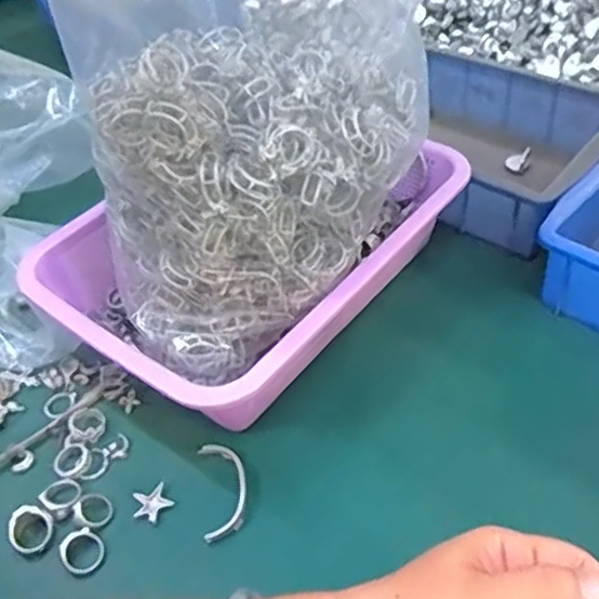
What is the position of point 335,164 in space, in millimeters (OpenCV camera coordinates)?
(20, -76, 378)

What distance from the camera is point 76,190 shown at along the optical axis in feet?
2.258

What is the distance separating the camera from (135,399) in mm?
488

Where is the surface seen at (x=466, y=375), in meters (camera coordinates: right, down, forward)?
(0.116, 0.053, 0.471)

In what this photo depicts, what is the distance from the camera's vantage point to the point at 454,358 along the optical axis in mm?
480

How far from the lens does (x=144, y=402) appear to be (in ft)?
1.602

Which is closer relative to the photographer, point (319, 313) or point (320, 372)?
point (319, 313)

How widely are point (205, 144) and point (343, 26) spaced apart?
21.23 inches

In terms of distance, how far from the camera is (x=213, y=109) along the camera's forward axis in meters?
0.358

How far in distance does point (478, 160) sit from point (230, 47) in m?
0.342

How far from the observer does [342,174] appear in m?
0.378

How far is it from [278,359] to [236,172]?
11.3 cm

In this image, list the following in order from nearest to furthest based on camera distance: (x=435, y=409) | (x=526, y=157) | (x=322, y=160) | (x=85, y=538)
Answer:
(x=322, y=160), (x=85, y=538), (x=435, y=409), (x=526, y=157)

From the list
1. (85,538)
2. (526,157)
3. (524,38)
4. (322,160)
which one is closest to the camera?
(322,160)

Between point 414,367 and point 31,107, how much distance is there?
47.5cm

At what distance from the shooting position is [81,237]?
1.687 feet

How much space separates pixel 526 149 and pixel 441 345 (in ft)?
0.808

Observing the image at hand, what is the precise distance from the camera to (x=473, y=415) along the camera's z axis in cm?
45.4

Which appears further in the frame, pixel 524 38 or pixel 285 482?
pixel 524 38

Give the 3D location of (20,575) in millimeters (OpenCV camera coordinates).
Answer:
(-161, 159, 404)

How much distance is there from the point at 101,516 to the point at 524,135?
48.5 cm

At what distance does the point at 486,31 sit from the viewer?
75.1 cm

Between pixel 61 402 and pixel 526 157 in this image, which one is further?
pixel 526 157
